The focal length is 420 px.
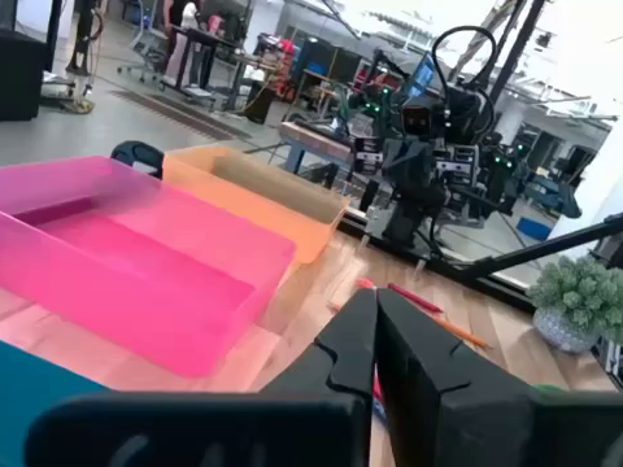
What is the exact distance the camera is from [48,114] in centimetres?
364.2

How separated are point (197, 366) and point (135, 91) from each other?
5.23m

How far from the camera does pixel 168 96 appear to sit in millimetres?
4614

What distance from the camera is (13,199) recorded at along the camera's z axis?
15.89 inches

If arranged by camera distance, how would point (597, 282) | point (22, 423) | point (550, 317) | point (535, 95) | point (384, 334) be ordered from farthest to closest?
point (535, 95) > point (550, 317) > point (597, 282) > point (22, 423) > point (384, 334)

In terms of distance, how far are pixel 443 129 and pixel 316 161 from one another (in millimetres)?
1472

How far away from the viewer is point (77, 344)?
1.063 feet

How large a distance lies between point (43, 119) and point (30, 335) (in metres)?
3.81

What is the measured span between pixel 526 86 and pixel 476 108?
155.15 inches

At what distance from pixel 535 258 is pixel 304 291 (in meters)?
0.44

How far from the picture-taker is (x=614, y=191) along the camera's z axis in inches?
140.79

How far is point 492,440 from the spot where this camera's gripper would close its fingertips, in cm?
6.4

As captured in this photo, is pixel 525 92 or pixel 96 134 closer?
pixel 96 134

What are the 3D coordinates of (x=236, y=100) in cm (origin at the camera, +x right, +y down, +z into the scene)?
(-78.1, -141.3, 454.4)

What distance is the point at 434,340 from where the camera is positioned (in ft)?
0.24

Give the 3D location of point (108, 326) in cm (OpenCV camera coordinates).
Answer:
(-15.6, 7.2, 33.6)

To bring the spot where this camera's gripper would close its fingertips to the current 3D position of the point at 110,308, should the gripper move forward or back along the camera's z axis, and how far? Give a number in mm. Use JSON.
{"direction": "forward", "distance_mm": 220}

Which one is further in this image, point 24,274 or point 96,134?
point 96,134

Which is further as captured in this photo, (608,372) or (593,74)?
(593,74)

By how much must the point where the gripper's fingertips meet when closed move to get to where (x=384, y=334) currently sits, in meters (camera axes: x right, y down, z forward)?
(-0.003, 0.001, -0.021)

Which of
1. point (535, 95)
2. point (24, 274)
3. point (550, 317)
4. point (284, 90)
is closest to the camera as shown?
point (24, 274)

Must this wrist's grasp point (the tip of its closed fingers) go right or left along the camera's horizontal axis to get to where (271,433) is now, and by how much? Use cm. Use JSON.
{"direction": "left", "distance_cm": 2.2}

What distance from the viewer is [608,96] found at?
363.1cm

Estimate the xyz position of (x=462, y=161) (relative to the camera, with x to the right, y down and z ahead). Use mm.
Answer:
(212, -101, 574)

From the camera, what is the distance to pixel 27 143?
296.0 centimetres

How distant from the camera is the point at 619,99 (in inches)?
141.77

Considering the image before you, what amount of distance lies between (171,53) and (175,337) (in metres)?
4.97
